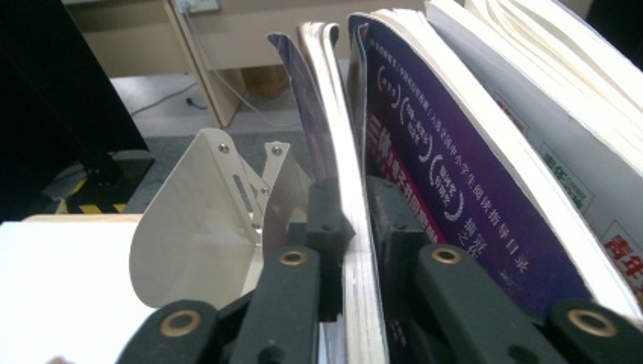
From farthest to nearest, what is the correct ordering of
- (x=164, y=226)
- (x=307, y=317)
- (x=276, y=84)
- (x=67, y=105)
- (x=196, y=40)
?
(x=276, y=84) → (x=196, y=40) → (x=67, y=105) → (x=164, y=226) → (x=307, y=317)

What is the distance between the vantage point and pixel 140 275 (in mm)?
209

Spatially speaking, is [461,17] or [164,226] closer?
[461,17]

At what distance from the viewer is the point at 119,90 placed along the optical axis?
2244mm

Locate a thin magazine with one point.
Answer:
[334,114]

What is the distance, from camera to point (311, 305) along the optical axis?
0.186ft

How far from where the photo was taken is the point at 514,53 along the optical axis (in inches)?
4.73

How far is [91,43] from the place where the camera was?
147.6 centimetres

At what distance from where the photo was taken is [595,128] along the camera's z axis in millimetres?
87

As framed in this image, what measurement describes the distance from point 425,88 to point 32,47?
4.899ft

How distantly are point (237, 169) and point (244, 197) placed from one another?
0.050 meters

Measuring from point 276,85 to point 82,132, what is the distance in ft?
3.156

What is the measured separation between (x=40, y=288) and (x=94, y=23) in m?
1.446

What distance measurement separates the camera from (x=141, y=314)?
353mm

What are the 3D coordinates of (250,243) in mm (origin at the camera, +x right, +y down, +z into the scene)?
(-82, 70, 386)

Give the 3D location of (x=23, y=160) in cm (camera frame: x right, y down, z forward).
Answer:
(-117.6, -9.3, 129.2)

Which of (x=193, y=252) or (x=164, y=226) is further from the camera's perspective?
(x=193, y=252)

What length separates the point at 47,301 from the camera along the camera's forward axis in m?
0.382
